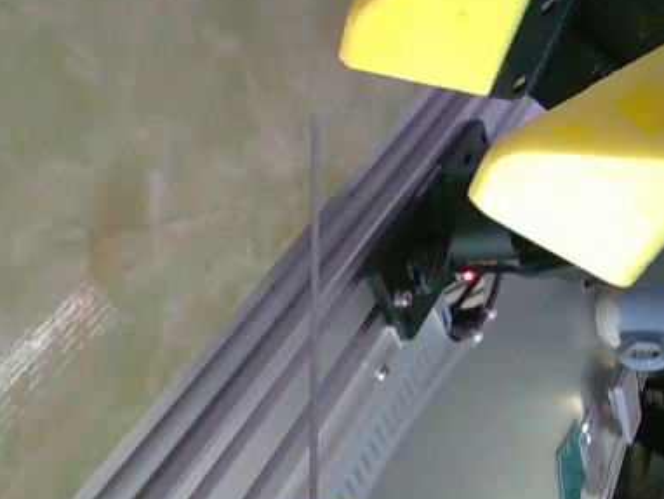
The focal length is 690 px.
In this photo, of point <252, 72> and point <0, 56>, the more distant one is point <252, 72>.
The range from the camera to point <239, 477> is 34.6 centimetres.
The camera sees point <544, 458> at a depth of 69.1 centimetres.
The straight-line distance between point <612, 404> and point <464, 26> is 78.8 centimetres.
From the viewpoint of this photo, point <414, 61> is 16.7 centimetres away.
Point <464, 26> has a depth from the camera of 16.8 centimetres.
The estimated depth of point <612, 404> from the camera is 84.7 centimetres.
